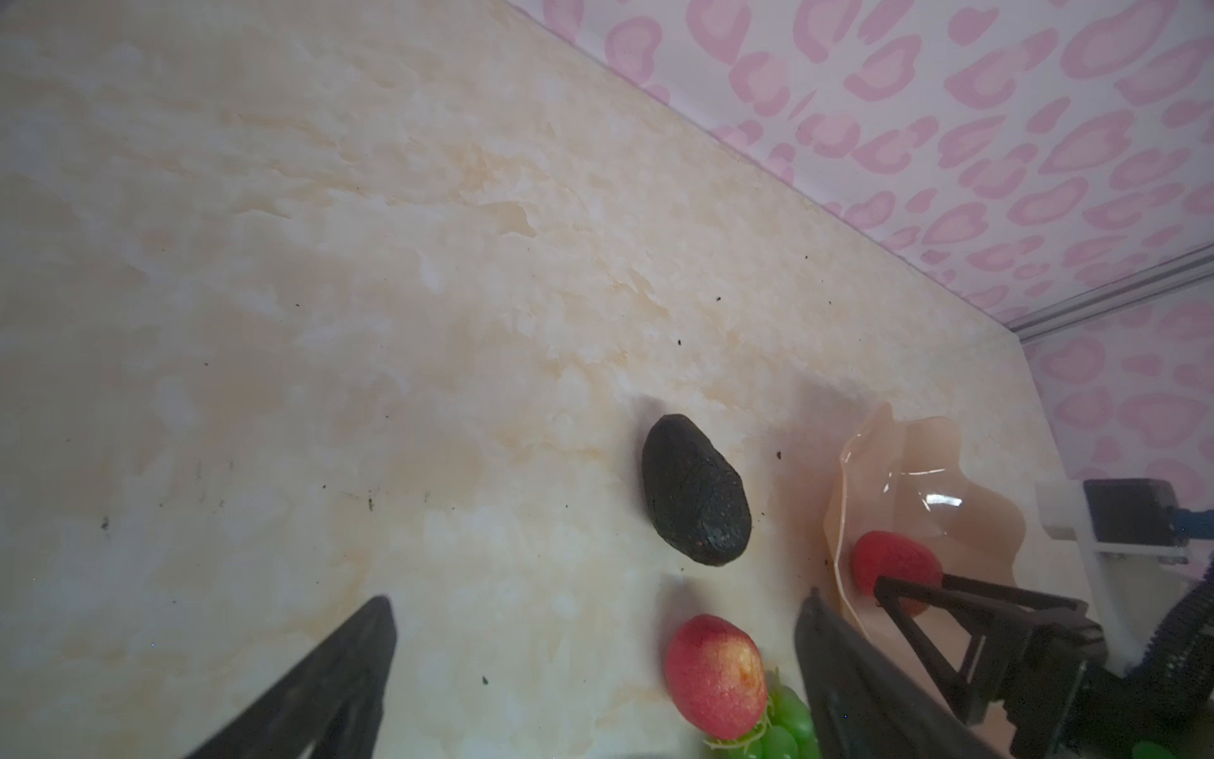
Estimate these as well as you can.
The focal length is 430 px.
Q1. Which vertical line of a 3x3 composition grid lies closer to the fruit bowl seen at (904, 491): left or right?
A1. right

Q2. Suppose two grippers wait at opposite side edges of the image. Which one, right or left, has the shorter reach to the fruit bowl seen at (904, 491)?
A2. right

